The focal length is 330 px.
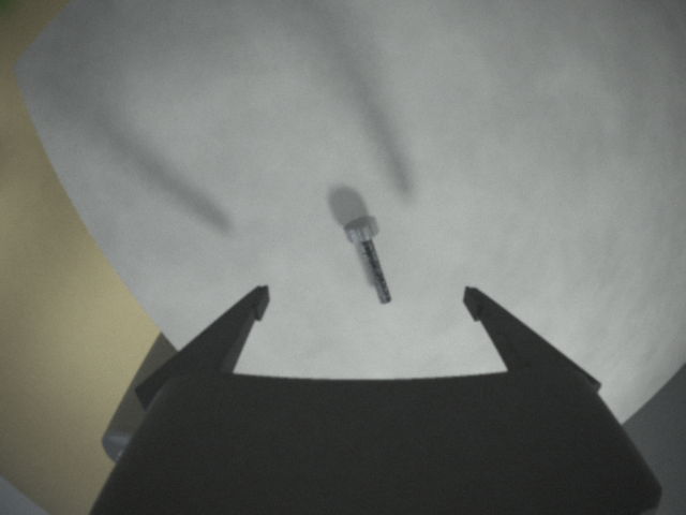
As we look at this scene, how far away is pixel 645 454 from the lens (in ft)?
0.989

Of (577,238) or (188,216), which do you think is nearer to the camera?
(188,216)

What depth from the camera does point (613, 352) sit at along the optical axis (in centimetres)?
28.0

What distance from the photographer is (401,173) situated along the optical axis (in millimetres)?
181

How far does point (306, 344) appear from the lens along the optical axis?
21.8cm

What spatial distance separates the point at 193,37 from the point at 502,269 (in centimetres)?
24.8

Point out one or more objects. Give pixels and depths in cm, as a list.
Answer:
- bolt [362,235]: 17.2 cm

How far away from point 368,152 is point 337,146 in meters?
0.018

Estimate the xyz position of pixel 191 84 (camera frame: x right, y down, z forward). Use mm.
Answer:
(-84, -95, 148)

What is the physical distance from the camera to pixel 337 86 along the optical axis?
6.26 inches

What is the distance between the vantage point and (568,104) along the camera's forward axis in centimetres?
17.2

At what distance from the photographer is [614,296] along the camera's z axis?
0.245 meters

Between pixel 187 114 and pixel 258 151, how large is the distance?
48 millimetres

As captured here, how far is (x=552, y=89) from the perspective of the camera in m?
0.168

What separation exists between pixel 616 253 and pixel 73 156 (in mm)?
435

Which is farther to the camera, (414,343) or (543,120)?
(414,343)

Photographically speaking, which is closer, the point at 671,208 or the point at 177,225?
the point at 177,225

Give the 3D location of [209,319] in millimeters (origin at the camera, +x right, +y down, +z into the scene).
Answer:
(-89, 41, 203)
